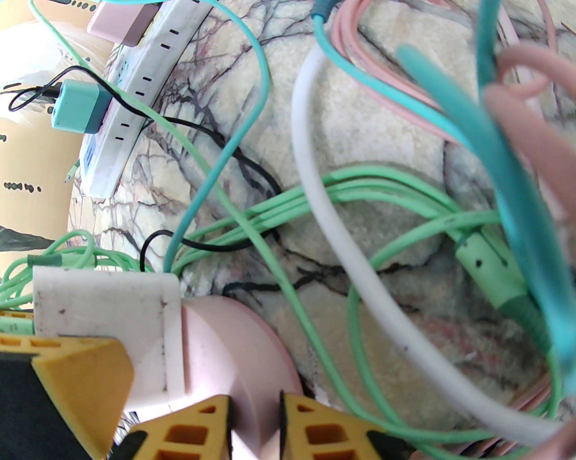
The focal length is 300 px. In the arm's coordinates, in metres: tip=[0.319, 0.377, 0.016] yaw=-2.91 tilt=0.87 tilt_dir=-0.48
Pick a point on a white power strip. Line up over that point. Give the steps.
White power strip: at (133, 82)
Going straight down, the gripper lands at: (266, 382)
Error right in the picture: about -0.130 m
Error up in the picture: about 0.166 m
Picture right, in the arm's axes = (cos(yaw), sin(yaw)) = (cos(-2.91), sin(-2.91)) = (-0.973, -0.230)
Picture up, in the arm's axes = (-sin(yaw), cos(yaw)) = (0.230, -0.973)
Move = error right * picture right + error up * picture up = -0.130 * (-0.973, -0.230) + 0.166 * (0.230, -0.973) = (0.165, -0.132) m
New position = tip + move = (0.319, 0.377) + (0.165, -0.132) = (0.484, 0.245) m
Length of the move = sqrt(0.165^2 + (-0.132)^2) = 0.211 m
Lined up before moving (within 0.02 m)? 0.211 >= 0.02, so no
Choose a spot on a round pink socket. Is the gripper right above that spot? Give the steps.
Round pink socket: at (229, 346)
Going straight down, the gripper lands at: (266, 382)
Error right in the picture: about -0.013 m
Error up in the picture: about 0.012 m
Picture right, in the arm's axes = (cos(yaw), sin(yaw)) = (cos(-2.91), sin(-2.91)) = (-0.973, -0.230)
Picture up, in the arm's axes = (-sin(yaw), cos(yaw)) = (0.230, -0.973)
Move = error right * picture right + error up * picture up = -0.013 * (-0.973, -0.230) + 0.012 * (0.230, -0.973) = (0.015, -0.009) m
New position = tip + move = (0.319, 0.377) + (0.015, -0.009) = (0.334, 0.368) m
Length of the move = sqrt(0.015^2 + (-0.009)^2) = 0.017 m
Lined up (within 0.02 m)? 0.017 < 0.02, so yes
